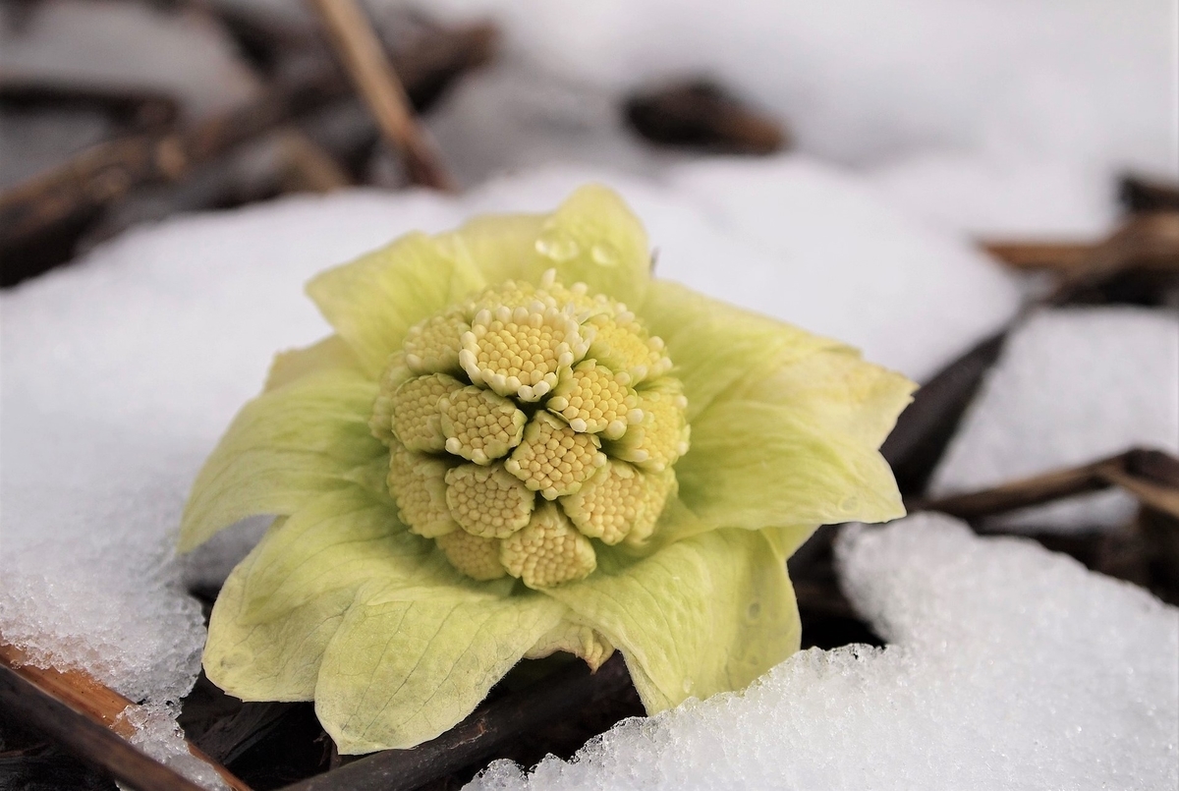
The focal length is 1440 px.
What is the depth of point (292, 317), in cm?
20.7
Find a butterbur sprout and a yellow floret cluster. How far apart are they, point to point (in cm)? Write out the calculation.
Butterbur sprout: pixel (529, 476), depth: about 14.4 cm
Yellow floret cluster: pixel (531, 430), depth: about 14.4 cm
Offset across the image: about 0.4 cm
Depth offset = 14.4 - 14.4 = 0.0 cm
Straight-line distance = sqrt(offset across the image^2 + depth offset^2) = sqrt(0.4^2 + 0.0^2) = 0.4 cm
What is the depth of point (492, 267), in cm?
16.3
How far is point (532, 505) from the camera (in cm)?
14.5
